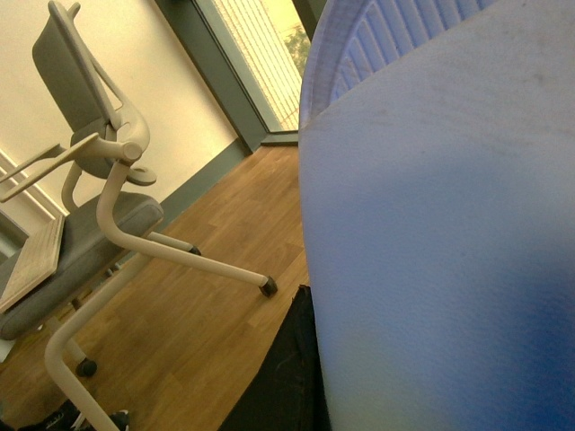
Input: Could you estimate how far the spot at pixel [123, 357] is from the camera?
A: 191.8 centimetres
B: 95.1 centimetres
Output: B
Input: distance from the spot at pixel [227, 344] to the spot at pixel [183, 349]?
A: 4.7 centimetres
B: 13.2 centimetres
C: 22.1 centimetres
D: 7.9 centimetres
Output: B
Input: distance from camera to the spot at pixel [18, 294]?
A: 60.5 centimetres
B: 90.2 centimetres
C: 134.6 centimetres
Output: A
Input: Which is farther away in this picture, the spot at pixel [85, 265] or the spot at pixel [227, 344]?
A: the spot at pixel [85, 265]
B: the spot at pixel [227, 344]
Output: B
Input: Can you tell how much farther the camera is from the spot at pixel [183, 349] than from the spot at pixel [482, 289]?
A: 79.9 centimetres
B: 159.5 centimetres
C: 40.1 centimetres
Output: A
Input: Distance from the spot at pixel [482, 289] to the spot at pixel [18, 294]?
A: 74.0 centimetres
B: 157.8 centimetres
Output: A
Input: Estimate the distance between the camera and the spot at pixel [174, 304].
A: 61.1 centimetres
B: 36.6 centimetres
C: 21.9 centimetres
D: 102.2 centimetres
Output: D
